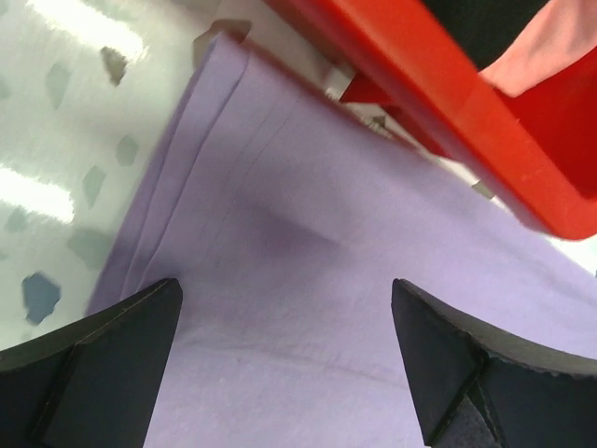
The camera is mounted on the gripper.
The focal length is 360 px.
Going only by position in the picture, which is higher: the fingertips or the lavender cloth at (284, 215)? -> the lavender cloth at (284, 215)
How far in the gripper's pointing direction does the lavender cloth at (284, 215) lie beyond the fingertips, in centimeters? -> 3.1
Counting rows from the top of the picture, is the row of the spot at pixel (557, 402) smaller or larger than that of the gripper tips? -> larger
